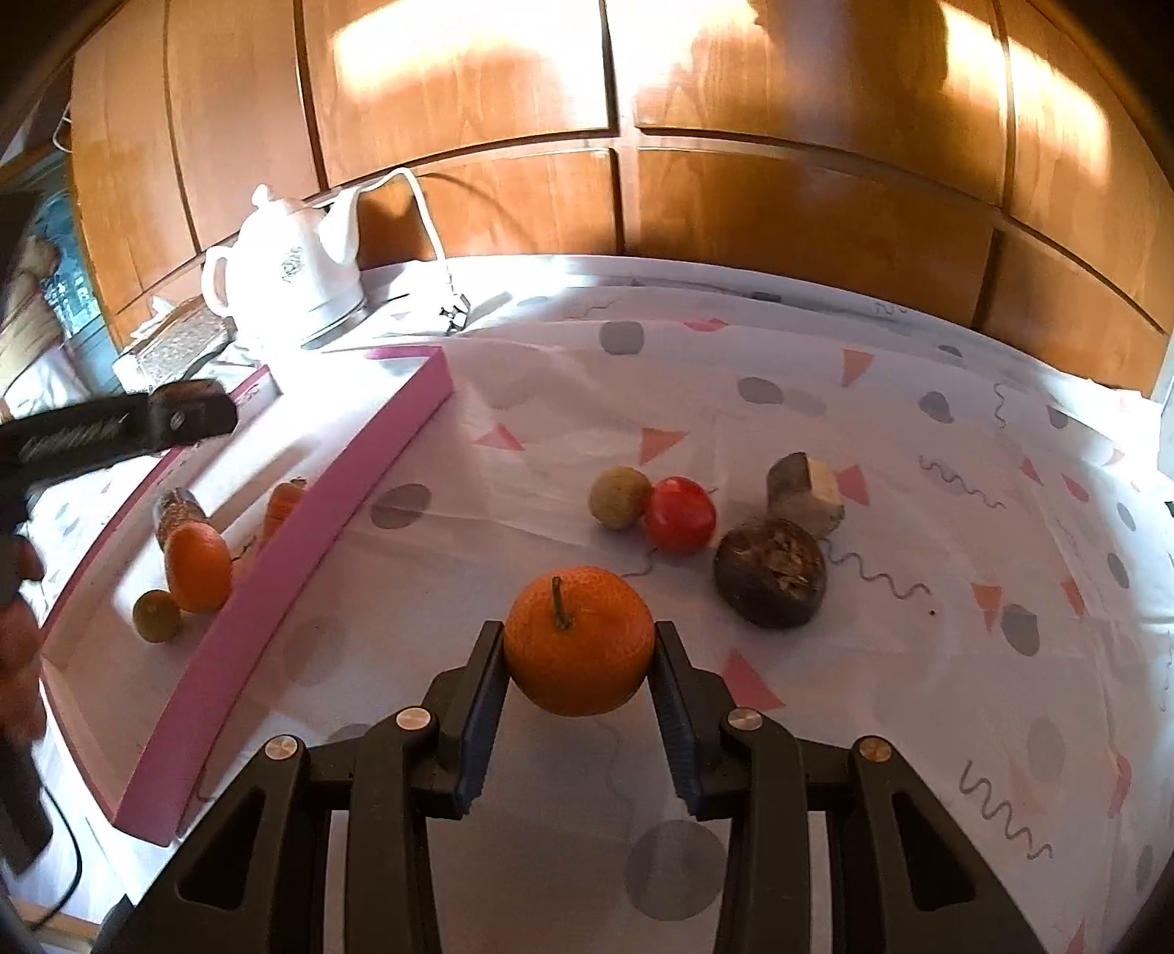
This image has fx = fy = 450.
the yellow-green fruit at x=621, y=492 aperture needed ... 0.02m
the red tomato aperture needed ... 0.03m
measured depth of the dark round fruit at x=768, y=564 ... 0.15m
